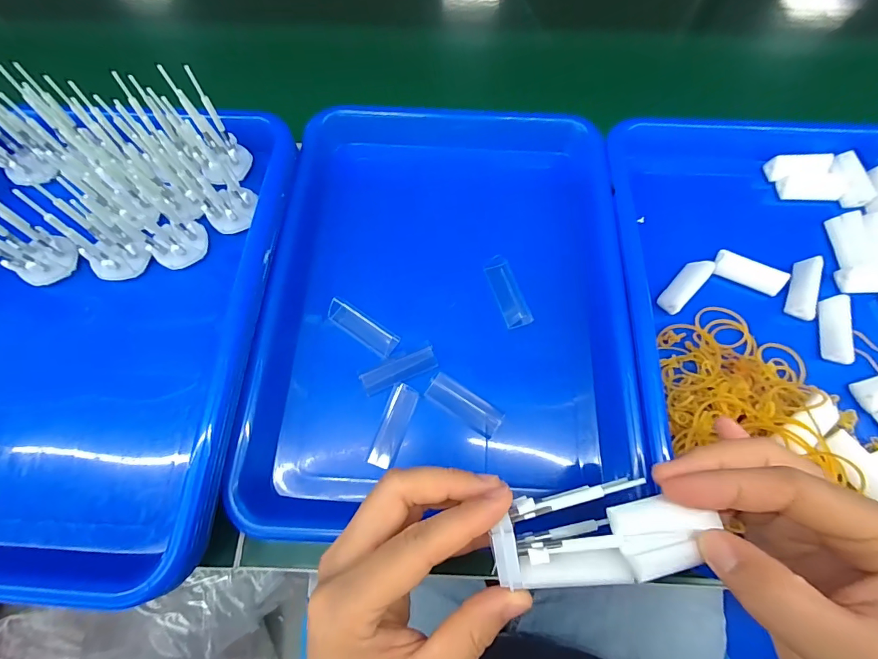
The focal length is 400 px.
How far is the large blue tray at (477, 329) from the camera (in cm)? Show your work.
Opposite edges: (330, 109), (330, 539)
Actual span ≈ 32.3 cm
Span in pixels = 539 − 109 = 430 px
Depth = focal length × actual span / span in pixels = 400 × 32.3 / 430 = 30.0 cm
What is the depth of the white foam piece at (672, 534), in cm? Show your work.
Opposite edges: (618, 547), (720, 517)
Actual span ≈ 4.4 cm
Span in pixels = √((720 − 618)² + (547 − 517)²) = 106 px
Depth = focal length × actual span / span in pixels = 400 × 4.4 / 106 = 16.6 cm
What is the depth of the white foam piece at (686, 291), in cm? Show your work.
Opposite edges: (710, 260), (666, 312)
Actual span ≈ 5.0 cm
Span in pixels = √((710 − 666)² + (312 − 260)²) = 68 px
Depth = focal length × actual span / span in pixels = 400 × 5.0 / 68 = 29.4 cm
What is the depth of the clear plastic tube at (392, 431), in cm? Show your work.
Opposite edges: (408, 386), (378, 467)
Actual span ≈ 5.8 cm
Span in pixels = √((408 − 378)² + (467 − 386)²) = 86 px
Depth = focal length × actual span / span in pixels = 400 × 5.8 / 86 = 27.0 cm
